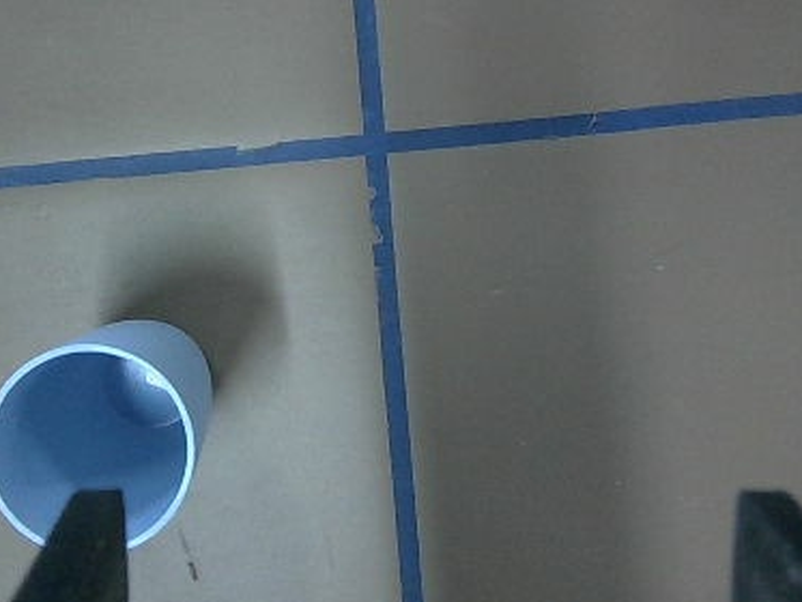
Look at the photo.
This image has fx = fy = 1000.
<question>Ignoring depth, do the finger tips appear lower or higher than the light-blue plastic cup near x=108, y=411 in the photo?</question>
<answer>lower</answer>
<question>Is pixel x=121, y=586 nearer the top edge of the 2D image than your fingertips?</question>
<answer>no</answer>
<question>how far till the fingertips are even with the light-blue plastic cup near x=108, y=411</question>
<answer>about 296 mm</answer>
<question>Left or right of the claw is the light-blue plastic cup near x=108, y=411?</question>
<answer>left</answer>
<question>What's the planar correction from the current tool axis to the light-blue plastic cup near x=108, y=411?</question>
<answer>left 126 mm and down 96 mm</answer>
